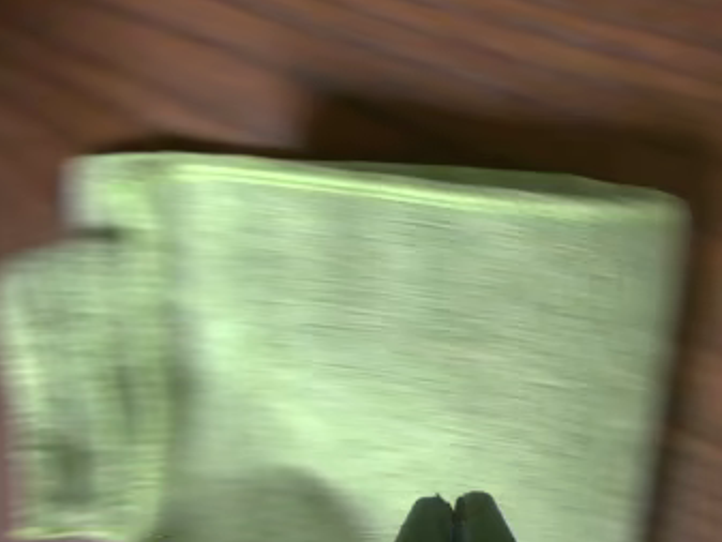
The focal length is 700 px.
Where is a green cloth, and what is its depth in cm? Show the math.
Position in the image: (313, 341)
Opposite edges: (10, 403), (654, 436)
Span in the image = √((654 − 10)² + (436 − 403)²) = 645 px
True span ≈ 18.2 cm
Distance = focal length × true span ÷ span in the image = 700 × 18.2 ÷ 645 = 19.8 cm
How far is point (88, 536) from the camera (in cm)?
20.7
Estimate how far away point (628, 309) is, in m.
0.163
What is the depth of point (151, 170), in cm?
19.0
